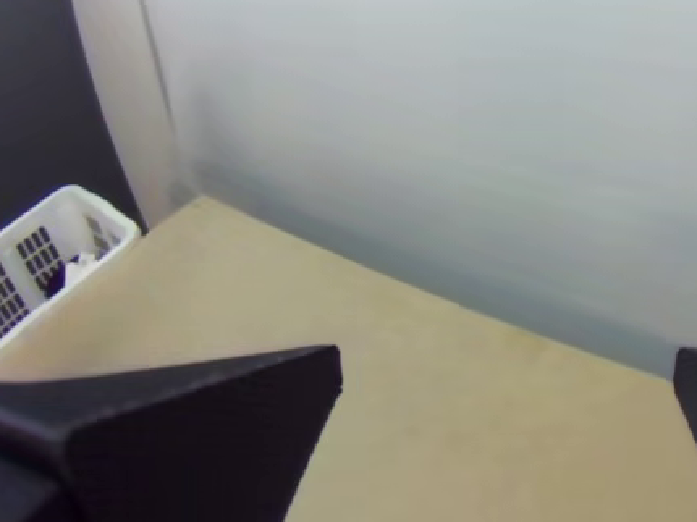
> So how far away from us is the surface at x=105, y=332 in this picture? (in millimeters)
Somewhere near 681 millimeters.
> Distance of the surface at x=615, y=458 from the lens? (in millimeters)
The camera is 402 millimeters from the surface at x=615, y=458.
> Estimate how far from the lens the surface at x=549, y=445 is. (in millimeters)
About 430 millimeters from the camera.
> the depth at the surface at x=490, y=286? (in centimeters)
Depth: 73.6 centimeters.
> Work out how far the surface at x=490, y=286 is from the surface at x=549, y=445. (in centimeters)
Somewhere around 33.1 centimeters.
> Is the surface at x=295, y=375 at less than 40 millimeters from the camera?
Nope
